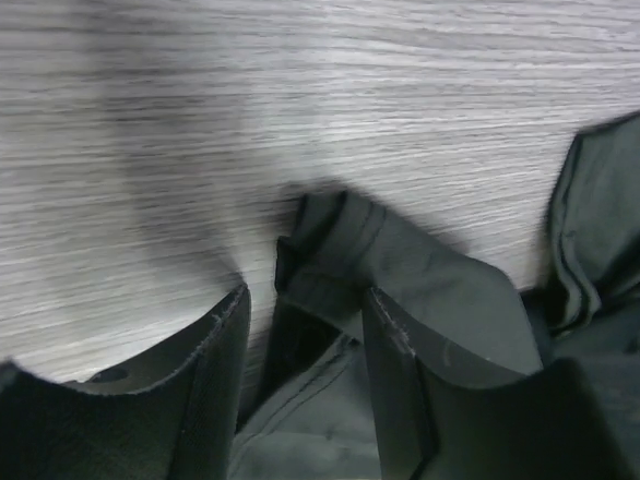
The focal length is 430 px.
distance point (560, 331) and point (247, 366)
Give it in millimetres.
Somewhere around 187 mm.
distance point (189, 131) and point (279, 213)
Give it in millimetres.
Somewhere around 40 mm.
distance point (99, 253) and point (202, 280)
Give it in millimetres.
Somewhere around 33 mm.
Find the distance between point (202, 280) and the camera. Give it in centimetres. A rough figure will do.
Point (202, 280) sits about 14 cm away.
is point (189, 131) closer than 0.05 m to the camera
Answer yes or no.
no
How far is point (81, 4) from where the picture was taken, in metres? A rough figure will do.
Close to 0.09 m.
